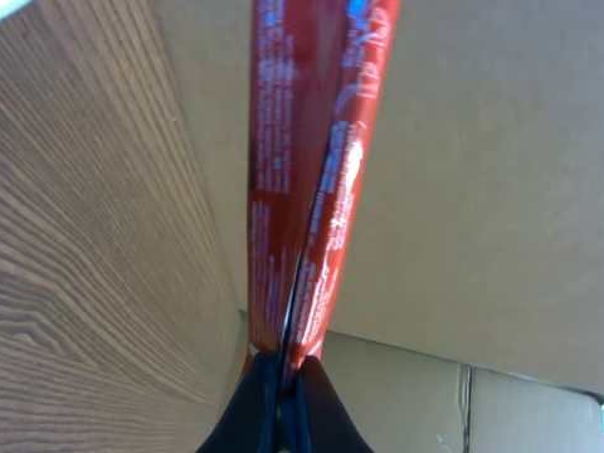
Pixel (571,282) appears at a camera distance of 16 in.
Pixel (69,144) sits 6 in from the camera.
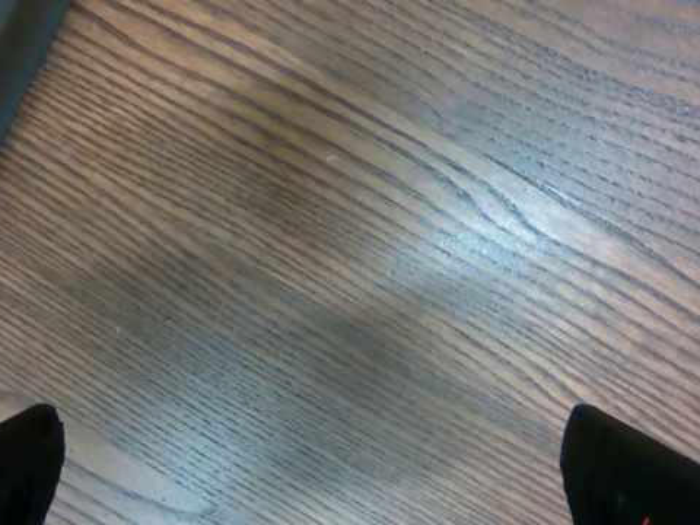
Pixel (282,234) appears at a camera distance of 7 in.
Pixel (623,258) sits 7 in from the camera.
